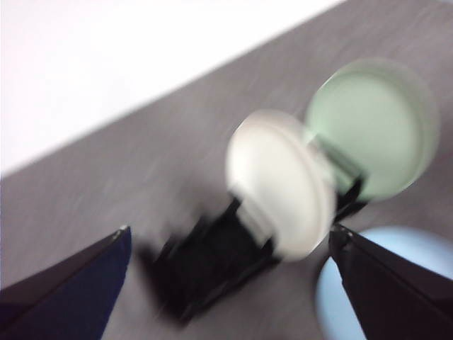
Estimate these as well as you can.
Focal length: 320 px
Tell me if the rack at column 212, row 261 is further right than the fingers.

No

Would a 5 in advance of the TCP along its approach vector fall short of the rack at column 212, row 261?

Yes

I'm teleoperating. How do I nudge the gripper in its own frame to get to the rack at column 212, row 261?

Left 1.1 in, down 8.6 in, forward 11.0 in

